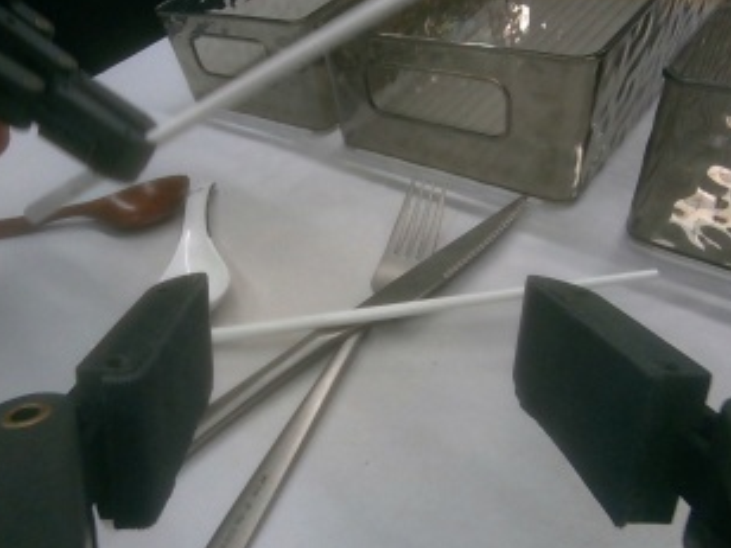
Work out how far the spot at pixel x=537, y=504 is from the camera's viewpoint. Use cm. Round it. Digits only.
17
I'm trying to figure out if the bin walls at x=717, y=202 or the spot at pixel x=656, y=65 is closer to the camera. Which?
bin walls at x=717, y=202
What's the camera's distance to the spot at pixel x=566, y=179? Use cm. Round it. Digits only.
25
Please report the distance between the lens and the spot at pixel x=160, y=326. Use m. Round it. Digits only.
0.08
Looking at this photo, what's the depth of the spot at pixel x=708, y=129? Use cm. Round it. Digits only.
19
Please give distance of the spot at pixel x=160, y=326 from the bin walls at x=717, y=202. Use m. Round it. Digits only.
0.21
